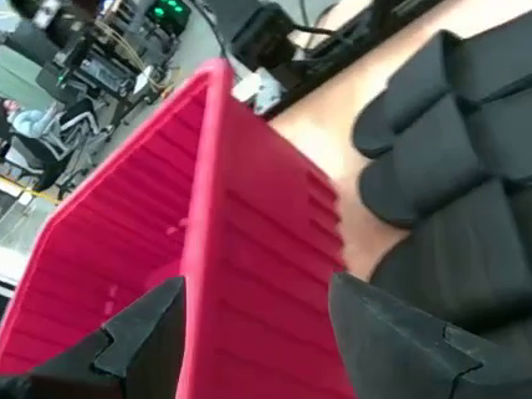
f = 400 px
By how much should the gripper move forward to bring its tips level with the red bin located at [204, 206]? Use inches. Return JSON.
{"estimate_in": 6.9}
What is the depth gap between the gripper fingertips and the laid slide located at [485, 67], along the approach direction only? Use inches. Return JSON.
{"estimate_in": 11.5}
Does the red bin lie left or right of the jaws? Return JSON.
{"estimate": "left"}
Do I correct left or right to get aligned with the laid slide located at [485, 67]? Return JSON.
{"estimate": "right"}
